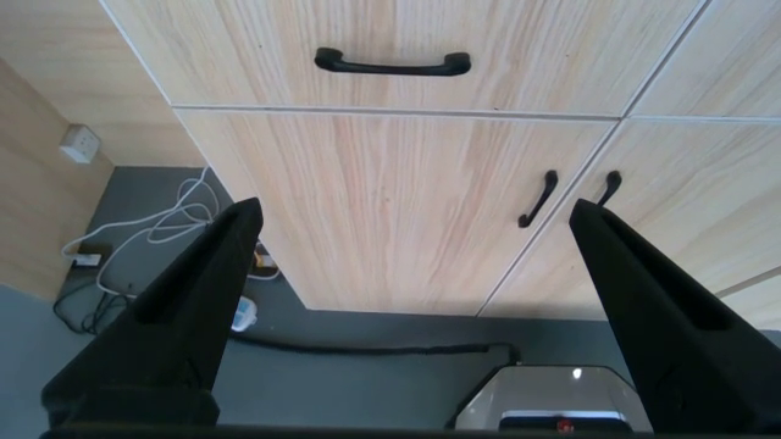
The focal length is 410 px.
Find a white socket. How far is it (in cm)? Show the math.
Pixel: (79, 144)
Endpoints: (72, 159), (89, 128)
Apparent size = sqrt((89 - 72)^2 + (159 - 128)^2) = 35 px
Physical size ≈ 9.5 cm
Distance = focal length * physical size / apparent size = 410 * 9.5 / 35 = 111.3 cm
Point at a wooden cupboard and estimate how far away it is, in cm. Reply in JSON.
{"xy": [391, 207], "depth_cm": 55.8}
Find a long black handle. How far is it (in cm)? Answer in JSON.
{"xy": [392, 70], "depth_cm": 33.1}
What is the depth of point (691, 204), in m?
0.532
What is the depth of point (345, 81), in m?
0.362
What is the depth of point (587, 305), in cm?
94.0
